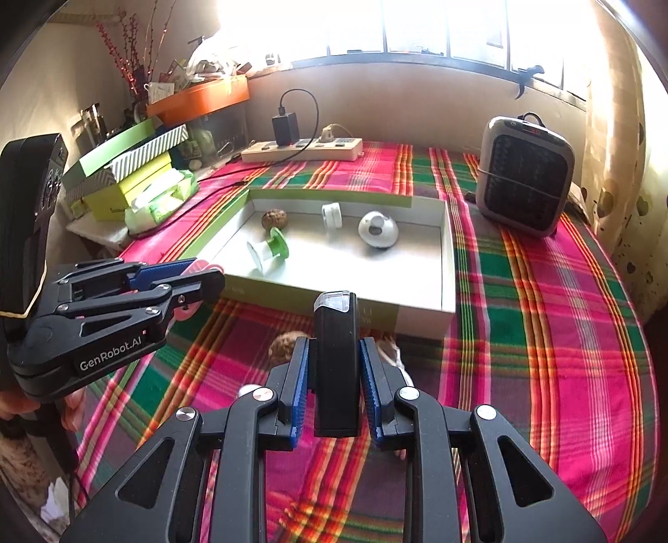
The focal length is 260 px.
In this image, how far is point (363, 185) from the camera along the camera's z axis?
0.352 meters

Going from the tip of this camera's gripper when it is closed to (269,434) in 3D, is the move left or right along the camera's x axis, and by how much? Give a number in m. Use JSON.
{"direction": "left", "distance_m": 0.020}

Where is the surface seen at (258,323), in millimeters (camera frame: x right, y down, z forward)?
(-61, 36, 203)

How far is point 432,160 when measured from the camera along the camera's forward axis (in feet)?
1.403

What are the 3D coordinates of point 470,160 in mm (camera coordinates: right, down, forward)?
(285, -247, 432)

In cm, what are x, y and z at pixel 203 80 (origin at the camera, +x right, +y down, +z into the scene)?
(-28.4, -44.1, 38.5)

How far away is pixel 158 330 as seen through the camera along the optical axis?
9.6 cm

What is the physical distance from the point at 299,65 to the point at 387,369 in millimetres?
686

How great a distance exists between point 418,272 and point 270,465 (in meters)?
0.194

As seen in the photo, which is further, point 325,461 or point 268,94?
point 268,94

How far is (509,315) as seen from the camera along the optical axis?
180mm

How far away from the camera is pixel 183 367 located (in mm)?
178

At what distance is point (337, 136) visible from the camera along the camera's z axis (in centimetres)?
50.0

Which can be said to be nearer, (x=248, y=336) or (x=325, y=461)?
(x=325, y=461)

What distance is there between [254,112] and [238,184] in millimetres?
348

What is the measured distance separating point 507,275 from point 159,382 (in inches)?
13.11

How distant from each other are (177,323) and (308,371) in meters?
0.173

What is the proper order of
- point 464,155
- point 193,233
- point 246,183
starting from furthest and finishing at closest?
point 464,155 > point 246,183 > point 193,233

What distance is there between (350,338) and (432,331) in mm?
87

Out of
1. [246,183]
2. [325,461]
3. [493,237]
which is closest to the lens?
[325,461]

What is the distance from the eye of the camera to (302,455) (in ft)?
0.426

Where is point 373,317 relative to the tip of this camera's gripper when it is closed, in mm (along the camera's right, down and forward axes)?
(28, -11, 46)

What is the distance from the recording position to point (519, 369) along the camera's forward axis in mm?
147

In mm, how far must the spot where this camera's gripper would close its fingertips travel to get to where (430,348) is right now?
84

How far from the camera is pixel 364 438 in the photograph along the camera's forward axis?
13.5 cm

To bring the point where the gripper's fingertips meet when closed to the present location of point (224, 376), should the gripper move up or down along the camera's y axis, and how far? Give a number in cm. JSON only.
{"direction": "down", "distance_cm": 3.6}

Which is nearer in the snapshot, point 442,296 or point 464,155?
point 442,296
